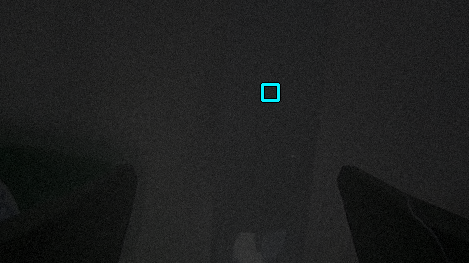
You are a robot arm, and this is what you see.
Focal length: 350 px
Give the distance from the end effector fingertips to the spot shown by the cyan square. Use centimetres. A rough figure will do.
4 centimetres
